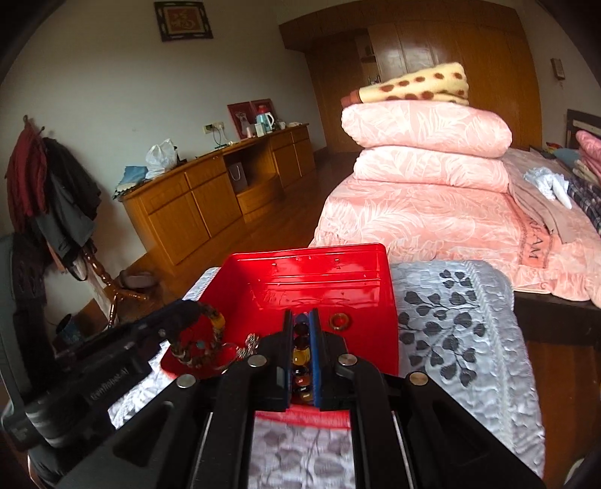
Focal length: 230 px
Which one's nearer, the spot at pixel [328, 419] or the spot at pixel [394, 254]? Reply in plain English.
Closer: the spot at pixel [328, 419]
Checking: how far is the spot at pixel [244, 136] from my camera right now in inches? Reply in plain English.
Somewhere near 91.1 inches.
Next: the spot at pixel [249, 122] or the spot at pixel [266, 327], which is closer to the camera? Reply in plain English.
The spot at pixel [266, 327], it seems.
